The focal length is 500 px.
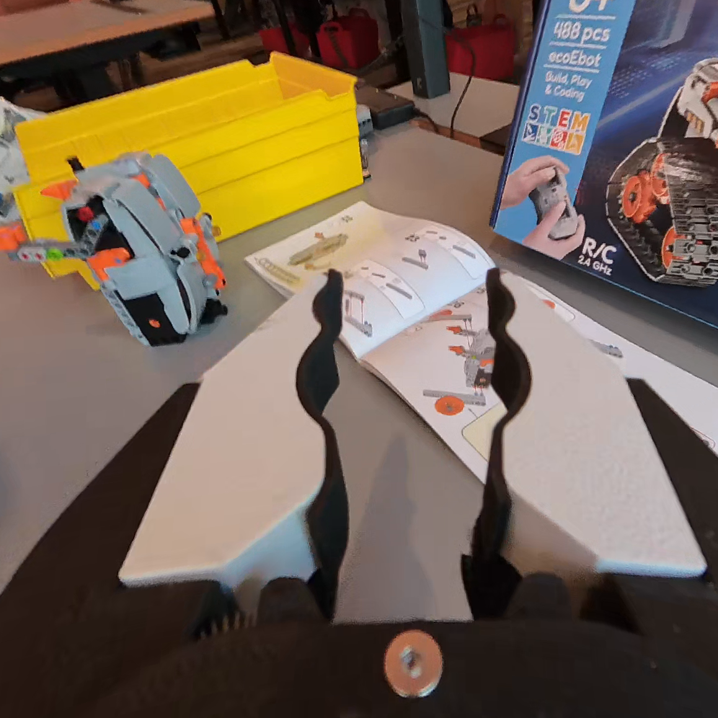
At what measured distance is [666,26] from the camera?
225mm

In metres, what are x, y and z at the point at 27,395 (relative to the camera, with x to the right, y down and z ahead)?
(-0.215, 0.021, 0.369)

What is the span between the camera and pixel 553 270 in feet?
1.112

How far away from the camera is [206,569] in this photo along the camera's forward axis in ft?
0.224

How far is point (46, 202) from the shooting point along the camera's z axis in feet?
1.280

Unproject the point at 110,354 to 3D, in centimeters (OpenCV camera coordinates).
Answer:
(-17.1, -0.6, 38.2)

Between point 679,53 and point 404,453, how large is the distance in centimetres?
25.0

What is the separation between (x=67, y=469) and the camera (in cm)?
30.9

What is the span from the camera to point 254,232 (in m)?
0.474

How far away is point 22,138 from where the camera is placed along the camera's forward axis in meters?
0.529

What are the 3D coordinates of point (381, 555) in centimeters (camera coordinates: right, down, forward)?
(1.3, 8.4, 22.6)

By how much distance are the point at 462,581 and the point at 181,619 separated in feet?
0.560

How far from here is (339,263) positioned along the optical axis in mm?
379

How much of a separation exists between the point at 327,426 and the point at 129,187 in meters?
0.271

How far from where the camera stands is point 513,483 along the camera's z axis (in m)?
0.073

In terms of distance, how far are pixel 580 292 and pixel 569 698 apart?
12.06 inches
